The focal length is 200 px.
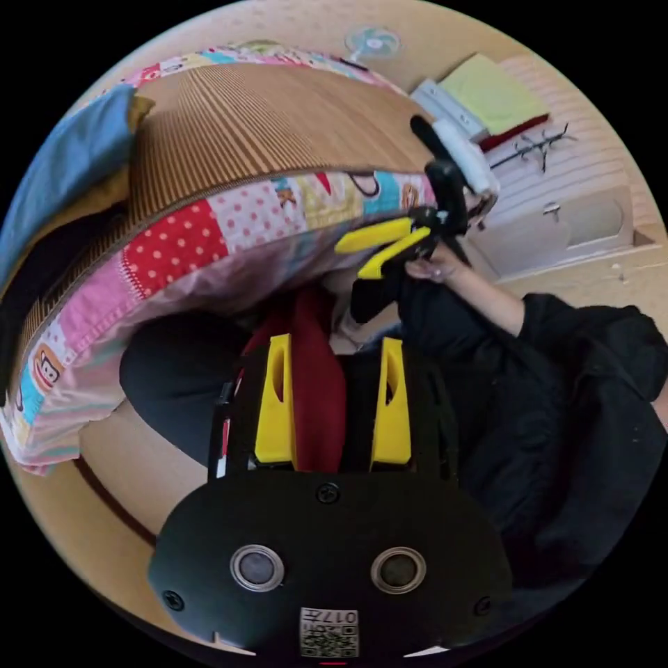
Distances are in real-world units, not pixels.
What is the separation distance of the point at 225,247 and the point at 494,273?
9.274 feet

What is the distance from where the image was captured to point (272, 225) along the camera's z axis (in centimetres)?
22.3

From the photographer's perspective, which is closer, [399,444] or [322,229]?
[399,444]

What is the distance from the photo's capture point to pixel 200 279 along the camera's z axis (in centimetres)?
20.5

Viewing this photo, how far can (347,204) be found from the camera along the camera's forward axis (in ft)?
0.899

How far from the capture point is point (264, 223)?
21.5 centimetres

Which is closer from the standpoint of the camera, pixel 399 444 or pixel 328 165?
pixel 399 444

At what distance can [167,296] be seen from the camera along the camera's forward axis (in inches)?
7.20

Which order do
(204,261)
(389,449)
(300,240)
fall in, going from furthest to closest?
1. (300,240)
2. (204,261)
3. (389,449)

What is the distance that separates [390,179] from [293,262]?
10.26 inches

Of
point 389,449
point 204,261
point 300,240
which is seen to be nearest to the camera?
point 389,449

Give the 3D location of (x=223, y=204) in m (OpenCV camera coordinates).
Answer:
(-0.132, -0.158, 0.175)

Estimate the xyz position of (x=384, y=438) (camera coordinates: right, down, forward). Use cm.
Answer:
(1.8, 3.6, 6.7)

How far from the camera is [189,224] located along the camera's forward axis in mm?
159

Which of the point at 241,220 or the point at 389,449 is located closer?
the point at 389,449

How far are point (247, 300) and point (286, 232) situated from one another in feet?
0.615

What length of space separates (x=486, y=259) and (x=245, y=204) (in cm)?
267.7

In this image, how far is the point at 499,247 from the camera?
1664 mm

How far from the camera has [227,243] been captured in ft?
0.649

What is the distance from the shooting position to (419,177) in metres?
0.347

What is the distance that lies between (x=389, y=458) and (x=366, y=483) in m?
0.016

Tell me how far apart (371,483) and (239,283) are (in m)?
0.317

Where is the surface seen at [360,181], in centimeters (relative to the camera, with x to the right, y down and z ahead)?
(4.2, -26.9, 26.8)
